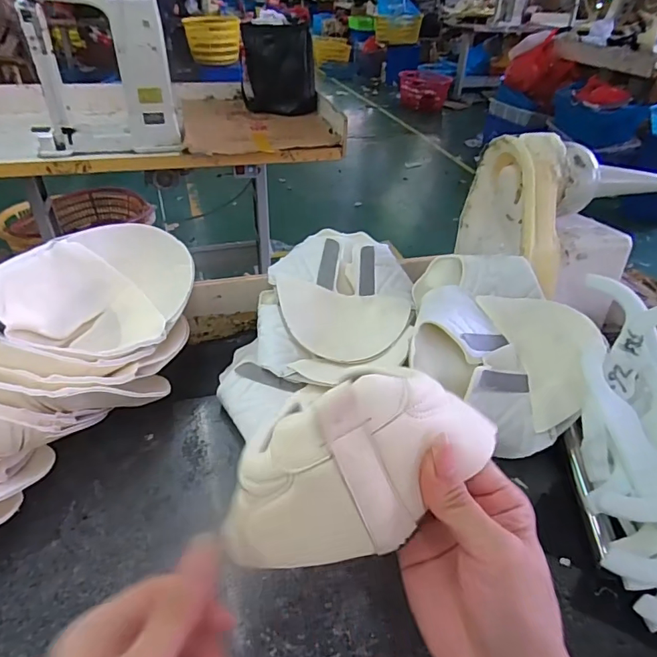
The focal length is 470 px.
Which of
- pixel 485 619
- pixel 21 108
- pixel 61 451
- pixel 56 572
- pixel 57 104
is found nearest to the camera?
pixel 485 619

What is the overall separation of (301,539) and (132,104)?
1348mm

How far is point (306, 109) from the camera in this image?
161.6 cm

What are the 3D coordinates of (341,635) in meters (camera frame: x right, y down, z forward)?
(0.010, 0.225, 0.348)

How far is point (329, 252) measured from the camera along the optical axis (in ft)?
1.91

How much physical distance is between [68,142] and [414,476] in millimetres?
1401

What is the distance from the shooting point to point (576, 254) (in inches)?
22.31

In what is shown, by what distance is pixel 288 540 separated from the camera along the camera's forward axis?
233 mm

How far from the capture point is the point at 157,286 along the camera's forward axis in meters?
0.55

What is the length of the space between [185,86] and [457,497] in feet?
5.93

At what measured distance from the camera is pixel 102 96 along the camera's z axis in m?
1.56

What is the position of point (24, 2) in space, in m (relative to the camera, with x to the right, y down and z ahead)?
(-0.710, -0.762, 1.093)

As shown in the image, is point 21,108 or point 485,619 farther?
point 21,108

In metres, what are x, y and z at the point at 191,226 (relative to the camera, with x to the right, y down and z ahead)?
(-0.758, -0.566, 2.598)

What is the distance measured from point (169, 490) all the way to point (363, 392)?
298 millimetres

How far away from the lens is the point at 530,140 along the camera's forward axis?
53.7cm

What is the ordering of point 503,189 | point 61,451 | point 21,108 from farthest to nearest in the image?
point 21,108, point 503,189, point 61,451

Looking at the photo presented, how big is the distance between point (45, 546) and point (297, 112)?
1533mm

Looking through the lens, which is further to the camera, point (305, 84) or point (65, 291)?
point (305, 84)

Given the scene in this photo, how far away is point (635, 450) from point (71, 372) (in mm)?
489

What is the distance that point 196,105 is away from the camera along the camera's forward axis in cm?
159.7

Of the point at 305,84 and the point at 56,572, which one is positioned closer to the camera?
the point at 56,572

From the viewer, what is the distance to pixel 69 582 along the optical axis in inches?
14.46
